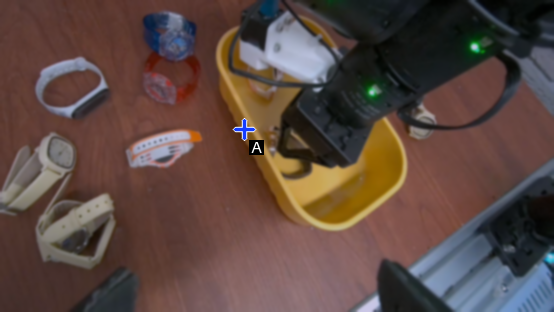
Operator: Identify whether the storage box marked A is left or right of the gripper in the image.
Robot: left
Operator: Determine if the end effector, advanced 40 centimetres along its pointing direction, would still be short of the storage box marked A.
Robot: no
